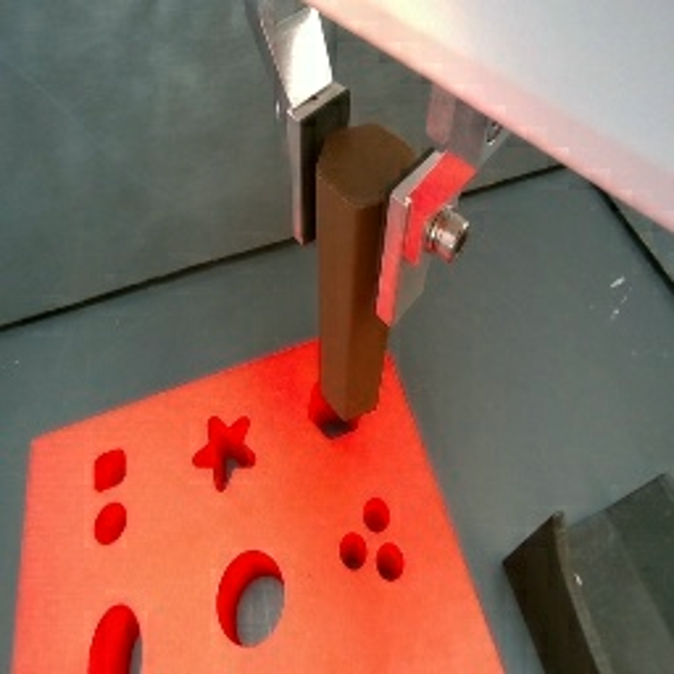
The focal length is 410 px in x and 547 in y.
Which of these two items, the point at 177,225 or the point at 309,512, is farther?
the point at 177,225

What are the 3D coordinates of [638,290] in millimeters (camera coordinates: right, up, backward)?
(276, 33, -364)

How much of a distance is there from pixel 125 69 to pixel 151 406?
215mm

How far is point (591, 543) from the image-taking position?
266 mm

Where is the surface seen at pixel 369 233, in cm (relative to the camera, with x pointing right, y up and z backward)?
(1.3, 2.5, -12.9)

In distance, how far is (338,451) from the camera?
24.9 centimetres

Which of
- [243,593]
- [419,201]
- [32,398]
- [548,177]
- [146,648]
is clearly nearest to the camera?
[419,201]

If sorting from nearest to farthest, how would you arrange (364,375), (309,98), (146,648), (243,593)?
(309,98), (364,375), (146,648), (243,593)

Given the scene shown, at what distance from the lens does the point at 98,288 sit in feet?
1.165

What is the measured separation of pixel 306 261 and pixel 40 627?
26.9 cm

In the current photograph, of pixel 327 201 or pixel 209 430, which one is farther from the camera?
pixel 209 430

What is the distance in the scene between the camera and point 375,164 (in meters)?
0.130

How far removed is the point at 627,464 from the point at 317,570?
0.236m

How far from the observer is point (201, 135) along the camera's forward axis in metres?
0.351

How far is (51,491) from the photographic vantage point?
0.240 meters

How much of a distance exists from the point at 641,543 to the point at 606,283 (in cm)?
18.2

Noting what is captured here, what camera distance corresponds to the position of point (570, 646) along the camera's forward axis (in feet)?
0.697

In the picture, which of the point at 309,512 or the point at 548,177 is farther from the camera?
the point at 548,177

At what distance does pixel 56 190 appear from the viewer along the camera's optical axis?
0.336 meters

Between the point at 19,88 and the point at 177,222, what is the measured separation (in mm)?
137

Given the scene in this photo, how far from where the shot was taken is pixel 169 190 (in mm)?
353

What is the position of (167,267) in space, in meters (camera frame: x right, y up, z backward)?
(-0.143, 0.048, -0.364)

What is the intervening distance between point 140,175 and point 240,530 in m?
0.245
